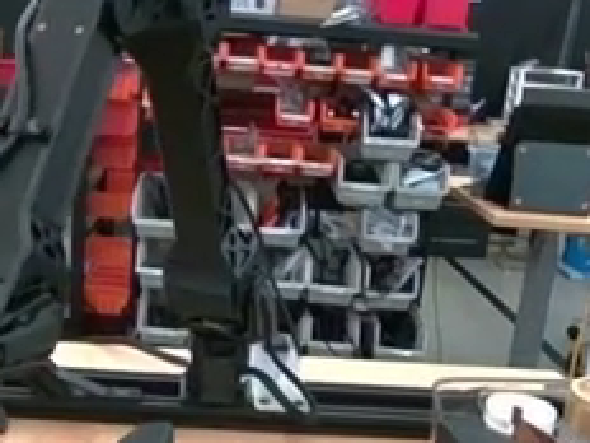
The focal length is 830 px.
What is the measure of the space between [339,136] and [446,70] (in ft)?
1.113

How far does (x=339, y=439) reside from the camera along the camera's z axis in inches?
28.04

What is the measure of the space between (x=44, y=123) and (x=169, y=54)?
0.148 m

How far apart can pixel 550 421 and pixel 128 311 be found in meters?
2.236

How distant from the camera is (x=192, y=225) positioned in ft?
2.091

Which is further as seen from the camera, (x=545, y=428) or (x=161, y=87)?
(x=161, y=87)

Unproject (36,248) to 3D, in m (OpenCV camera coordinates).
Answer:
(-0.125, 0.013, 0.388)

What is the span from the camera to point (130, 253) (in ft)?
8.655

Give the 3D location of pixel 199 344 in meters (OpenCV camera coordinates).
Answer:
(-0.085, 0.108, 0.710)

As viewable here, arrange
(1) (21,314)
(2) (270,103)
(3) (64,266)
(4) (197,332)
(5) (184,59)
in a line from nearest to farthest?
(1) (21,314) → (3) (64,266) → (5) (184,59) → (4) (197,332) → (2) (270,103)

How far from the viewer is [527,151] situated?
229.2 cm

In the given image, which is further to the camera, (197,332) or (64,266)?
(197,332)

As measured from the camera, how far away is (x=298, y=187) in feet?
7.721

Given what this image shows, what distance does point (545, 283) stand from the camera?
272.5cm

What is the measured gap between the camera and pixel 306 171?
7.577ft

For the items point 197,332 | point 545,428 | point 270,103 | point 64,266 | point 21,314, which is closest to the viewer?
point 21,314

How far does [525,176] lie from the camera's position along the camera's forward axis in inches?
90.73

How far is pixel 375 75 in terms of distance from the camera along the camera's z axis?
2276mm

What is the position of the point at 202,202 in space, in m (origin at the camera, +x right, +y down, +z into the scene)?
(-0.071, -0.014, 0.624)

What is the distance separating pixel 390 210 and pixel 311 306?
1.206 feet

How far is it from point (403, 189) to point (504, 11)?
3.012 metres

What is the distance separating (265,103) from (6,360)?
201.4cm

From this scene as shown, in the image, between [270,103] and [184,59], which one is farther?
[270,103]
